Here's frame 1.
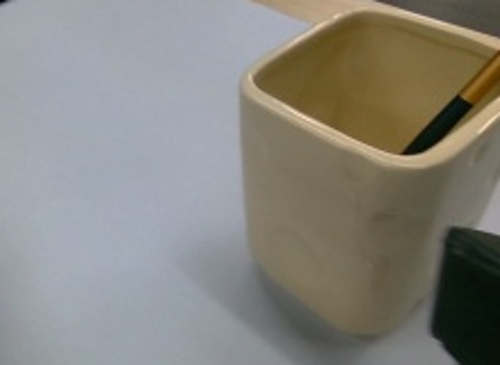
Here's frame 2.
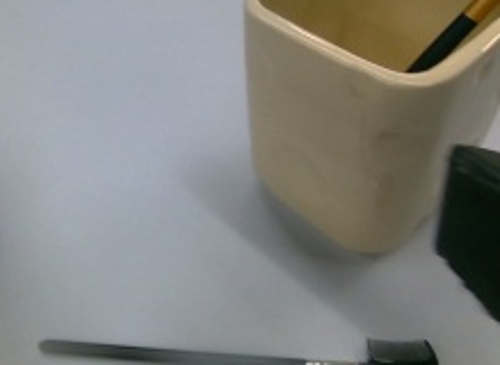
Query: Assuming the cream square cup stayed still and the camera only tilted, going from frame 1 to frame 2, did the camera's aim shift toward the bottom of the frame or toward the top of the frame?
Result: toward the bottom of the frame
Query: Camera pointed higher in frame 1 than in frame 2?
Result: yes
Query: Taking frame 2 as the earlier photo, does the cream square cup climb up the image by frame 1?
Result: no
